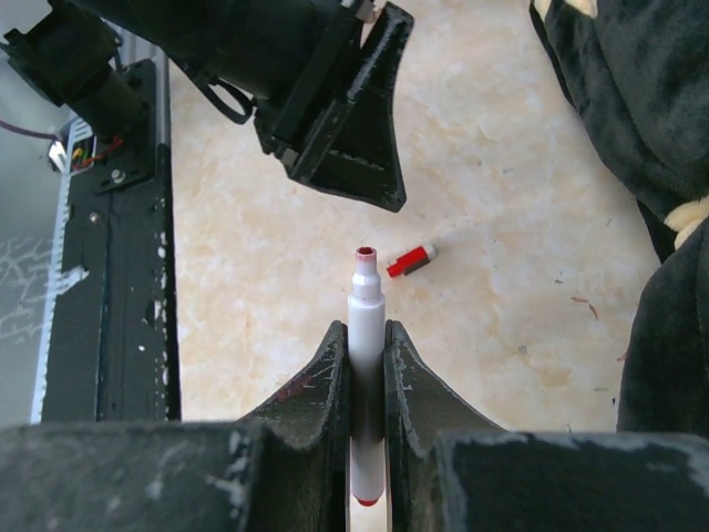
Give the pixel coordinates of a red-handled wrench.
No red-handled wrench in this image
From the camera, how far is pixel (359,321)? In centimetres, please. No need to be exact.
11 cm
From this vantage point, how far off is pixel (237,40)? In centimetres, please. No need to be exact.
22 cm
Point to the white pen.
(365,302)
